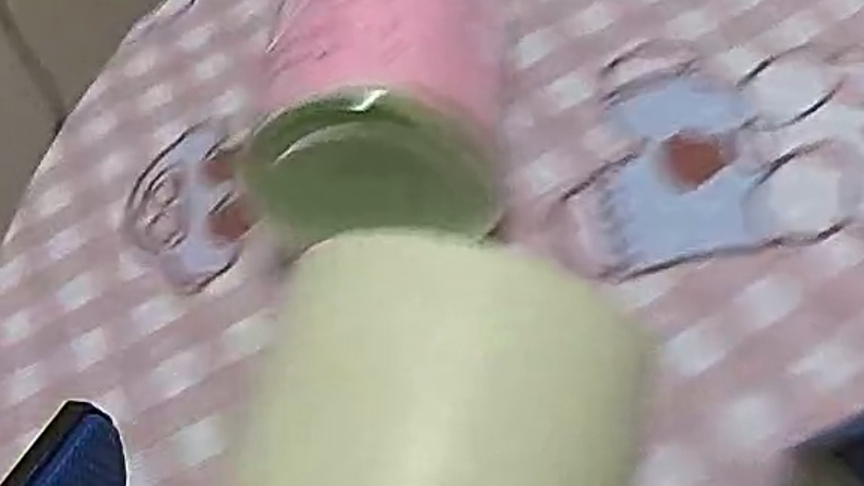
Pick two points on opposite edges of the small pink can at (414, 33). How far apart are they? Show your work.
Actual span: about 5.9 cm
Endpoints: (275, 33), (501, 33)
Span in pixels = 501 - 275 = 226 px
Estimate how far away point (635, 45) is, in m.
0.298
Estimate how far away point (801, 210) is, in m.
0.243
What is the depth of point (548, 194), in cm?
26.5
